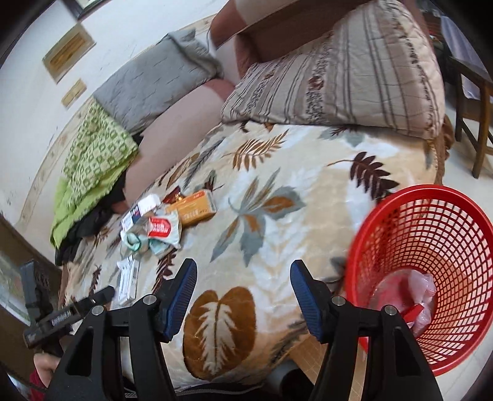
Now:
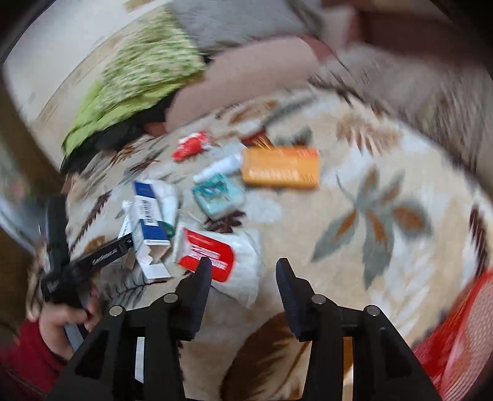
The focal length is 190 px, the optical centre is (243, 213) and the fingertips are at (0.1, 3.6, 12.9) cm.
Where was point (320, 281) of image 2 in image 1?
[216, 271]
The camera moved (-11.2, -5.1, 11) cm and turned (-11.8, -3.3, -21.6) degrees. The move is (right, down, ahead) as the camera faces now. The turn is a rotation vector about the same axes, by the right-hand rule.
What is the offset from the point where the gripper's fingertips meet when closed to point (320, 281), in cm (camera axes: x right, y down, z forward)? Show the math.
In image 1: (216, 271)
Lens distortion: too large to triangulate
Depth by eye ~ 15.9 cm
Right of the camera ~ 7.2 cm
Down from the camera ~ 6.4 cm
Offset = (right, down, depth) - fingertips = (7.2, 6.4, 15.9) - (0.1, 3.6, 12.9) = (7.1, 2.8, 3.0) cm
If I closed now, would that point be between the fingertips? no
